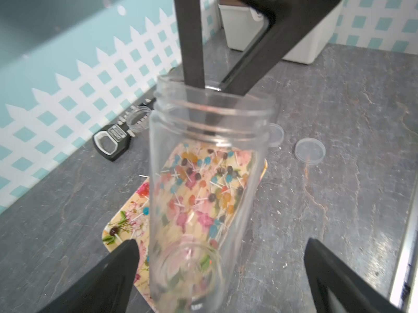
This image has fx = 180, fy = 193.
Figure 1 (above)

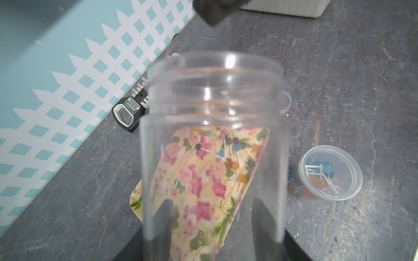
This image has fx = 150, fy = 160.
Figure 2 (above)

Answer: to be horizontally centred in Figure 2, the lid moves left.
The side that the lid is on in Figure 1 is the right.
